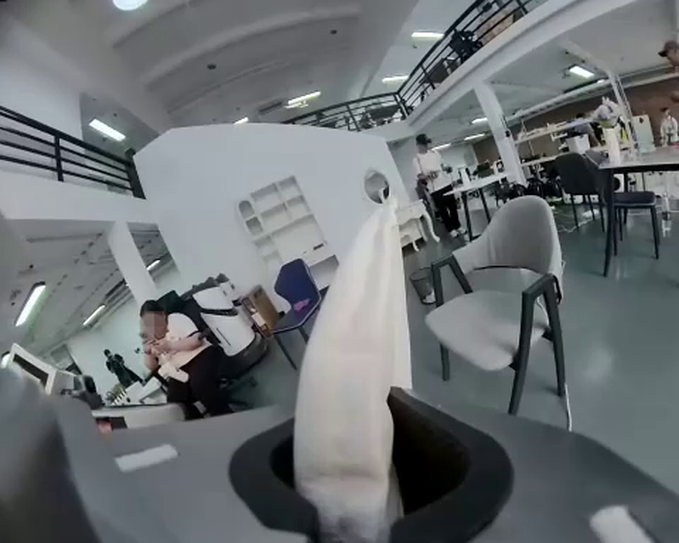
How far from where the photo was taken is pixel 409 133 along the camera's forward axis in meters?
4.835

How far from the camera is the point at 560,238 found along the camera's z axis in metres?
1.417

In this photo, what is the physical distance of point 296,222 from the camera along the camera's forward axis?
3200mm

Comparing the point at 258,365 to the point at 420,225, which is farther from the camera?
the point at 420,225

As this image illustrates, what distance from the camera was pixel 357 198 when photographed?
3.372m

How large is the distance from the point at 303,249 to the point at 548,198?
3.881 meters

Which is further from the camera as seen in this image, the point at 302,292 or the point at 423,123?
the point at 423,123

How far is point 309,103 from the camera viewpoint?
6.378 meters

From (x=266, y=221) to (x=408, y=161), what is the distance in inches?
176.23

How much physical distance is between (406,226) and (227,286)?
9.360 ft

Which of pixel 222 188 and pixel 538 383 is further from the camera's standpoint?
pixel 222 188

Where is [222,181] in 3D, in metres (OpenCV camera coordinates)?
(-1.725, -1.297, 2.920)

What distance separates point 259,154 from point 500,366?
142.50 inches

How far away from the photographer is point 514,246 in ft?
2.104

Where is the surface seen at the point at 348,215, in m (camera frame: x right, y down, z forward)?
(0.133, -0.890, 3.364)

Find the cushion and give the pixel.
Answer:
[355, 338]

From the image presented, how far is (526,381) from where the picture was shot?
65.5 centimetres

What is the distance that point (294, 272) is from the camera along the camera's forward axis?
1.913 meters
